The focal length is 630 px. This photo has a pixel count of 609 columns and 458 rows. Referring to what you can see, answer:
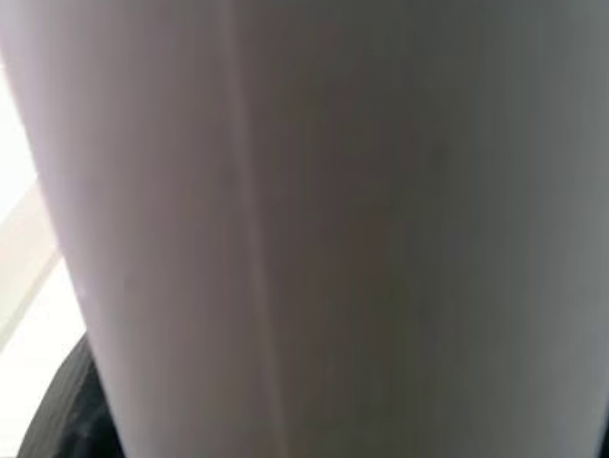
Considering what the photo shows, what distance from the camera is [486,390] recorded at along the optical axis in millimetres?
55

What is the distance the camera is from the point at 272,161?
44 mm

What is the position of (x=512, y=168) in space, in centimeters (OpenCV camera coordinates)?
(1.5, -0.4, 4.5)

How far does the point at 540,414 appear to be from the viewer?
58 mm

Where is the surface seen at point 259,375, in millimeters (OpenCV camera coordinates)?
(-4, 12, 54)

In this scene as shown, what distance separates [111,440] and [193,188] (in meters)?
0.033

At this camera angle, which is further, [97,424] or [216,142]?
[97,424]

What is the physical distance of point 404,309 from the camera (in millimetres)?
50

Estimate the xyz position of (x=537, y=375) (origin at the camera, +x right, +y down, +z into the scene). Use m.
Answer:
(0.020, 0.013, 0.055)

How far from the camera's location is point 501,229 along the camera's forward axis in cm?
4.7

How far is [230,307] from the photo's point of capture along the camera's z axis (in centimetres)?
5.1

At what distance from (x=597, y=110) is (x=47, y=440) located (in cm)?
5.8

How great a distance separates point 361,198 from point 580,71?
1.7cm

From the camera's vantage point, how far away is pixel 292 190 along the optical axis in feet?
0.147

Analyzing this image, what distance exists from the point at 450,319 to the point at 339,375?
0.034ft

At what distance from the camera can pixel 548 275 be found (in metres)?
0.050

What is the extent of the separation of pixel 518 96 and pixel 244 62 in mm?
19

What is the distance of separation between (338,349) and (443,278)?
10 mm

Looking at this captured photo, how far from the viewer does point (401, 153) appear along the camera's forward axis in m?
0.043
